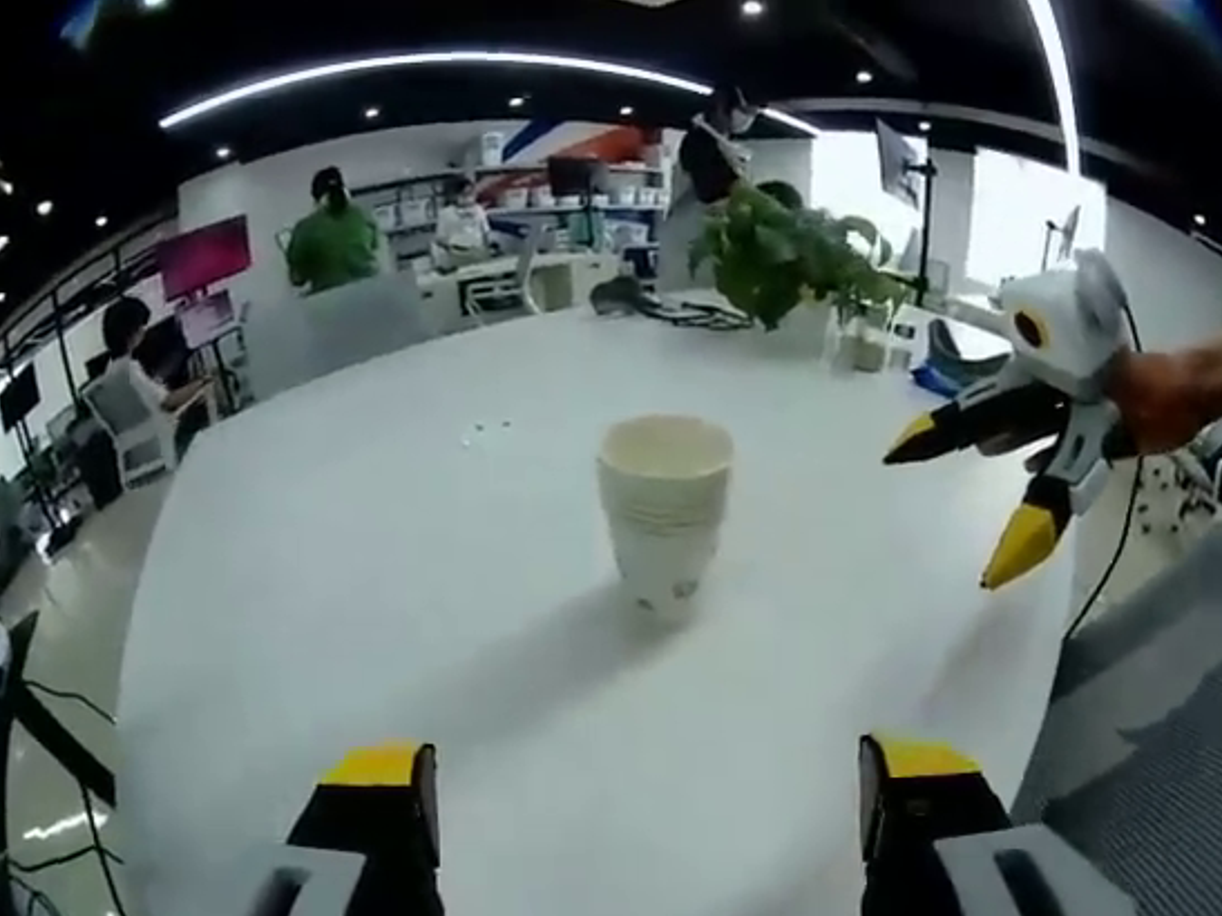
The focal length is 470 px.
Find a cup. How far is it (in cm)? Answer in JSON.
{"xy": [662, 503], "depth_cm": 23.0}
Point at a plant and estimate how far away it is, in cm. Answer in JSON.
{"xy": [776, 258], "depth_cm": 66.3}
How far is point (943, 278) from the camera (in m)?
3.379
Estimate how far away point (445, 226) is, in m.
3.092
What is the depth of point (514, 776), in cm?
21.3
